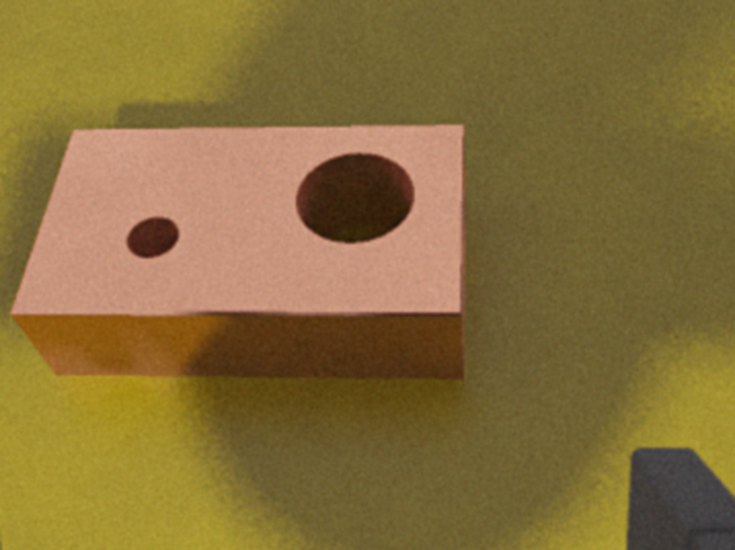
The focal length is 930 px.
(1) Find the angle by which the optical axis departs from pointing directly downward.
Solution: around 36°
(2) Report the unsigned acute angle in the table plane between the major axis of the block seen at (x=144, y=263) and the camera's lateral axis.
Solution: around 4°
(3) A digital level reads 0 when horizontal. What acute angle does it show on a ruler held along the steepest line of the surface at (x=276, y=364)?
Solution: around 90°
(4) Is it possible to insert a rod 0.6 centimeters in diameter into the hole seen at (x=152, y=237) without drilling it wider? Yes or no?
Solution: yes
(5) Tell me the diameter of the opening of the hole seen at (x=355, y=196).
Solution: around 2.4 centimeters
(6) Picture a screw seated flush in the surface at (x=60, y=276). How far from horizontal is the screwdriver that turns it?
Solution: around 90°
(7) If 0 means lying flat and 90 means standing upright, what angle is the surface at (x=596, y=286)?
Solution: around 0°
